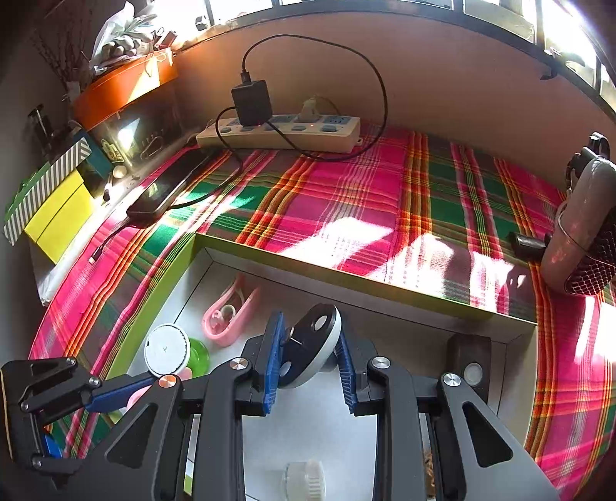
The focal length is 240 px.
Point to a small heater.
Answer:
(589, 227)

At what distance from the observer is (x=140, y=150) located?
0.353 metres

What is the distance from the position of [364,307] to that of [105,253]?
0.999ft

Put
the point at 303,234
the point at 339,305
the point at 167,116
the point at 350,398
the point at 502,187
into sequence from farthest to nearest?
the point at 167,116 → the point at 502,187 → the point at 303,234 → the point at 339,305 → the point at 350,398

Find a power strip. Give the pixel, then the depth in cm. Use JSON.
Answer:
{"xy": [305, 138], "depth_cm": 27.1}

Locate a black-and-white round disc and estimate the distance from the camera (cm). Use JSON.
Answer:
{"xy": [308, 353], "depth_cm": 9.2}

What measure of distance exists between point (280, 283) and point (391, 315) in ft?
0.256

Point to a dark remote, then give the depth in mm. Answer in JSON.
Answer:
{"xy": [470, 366], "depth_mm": 95}

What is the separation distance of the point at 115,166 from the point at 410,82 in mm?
601

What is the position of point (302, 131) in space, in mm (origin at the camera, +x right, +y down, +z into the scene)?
(-5, -163, 272)

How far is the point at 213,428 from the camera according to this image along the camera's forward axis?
0.160 feet

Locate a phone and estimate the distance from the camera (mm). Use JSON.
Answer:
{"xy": [169, 189], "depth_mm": 252}

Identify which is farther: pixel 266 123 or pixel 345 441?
pixel 266 123

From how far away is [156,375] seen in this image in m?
0.102

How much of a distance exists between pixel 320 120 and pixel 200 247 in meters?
0.240

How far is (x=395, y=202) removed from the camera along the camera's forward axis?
20.9 cm

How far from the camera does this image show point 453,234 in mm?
180

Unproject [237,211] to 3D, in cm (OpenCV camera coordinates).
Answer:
(-6.8, -4.6, 22.3)

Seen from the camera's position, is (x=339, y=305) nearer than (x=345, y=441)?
No

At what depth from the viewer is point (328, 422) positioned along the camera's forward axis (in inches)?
4.32

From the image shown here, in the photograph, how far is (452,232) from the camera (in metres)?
0.182

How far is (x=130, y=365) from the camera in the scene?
116mm
